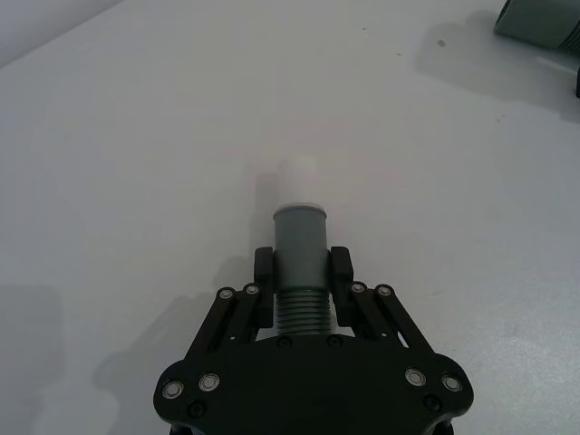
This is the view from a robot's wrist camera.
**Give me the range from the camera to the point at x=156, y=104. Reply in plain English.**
Somewhere near 223mm.

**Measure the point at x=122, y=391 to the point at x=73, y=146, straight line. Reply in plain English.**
The distance is about 142mm.

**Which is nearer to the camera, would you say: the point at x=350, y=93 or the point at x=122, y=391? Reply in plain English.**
Going with the point at x=122, y=391.

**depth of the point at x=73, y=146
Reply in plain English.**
The depth is 211mm.

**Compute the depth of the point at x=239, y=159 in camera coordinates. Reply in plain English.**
It's roughly 208mm from the lens.

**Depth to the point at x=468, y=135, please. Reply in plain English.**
Maybe 212mm.

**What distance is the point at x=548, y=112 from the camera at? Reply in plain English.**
About 218mm.

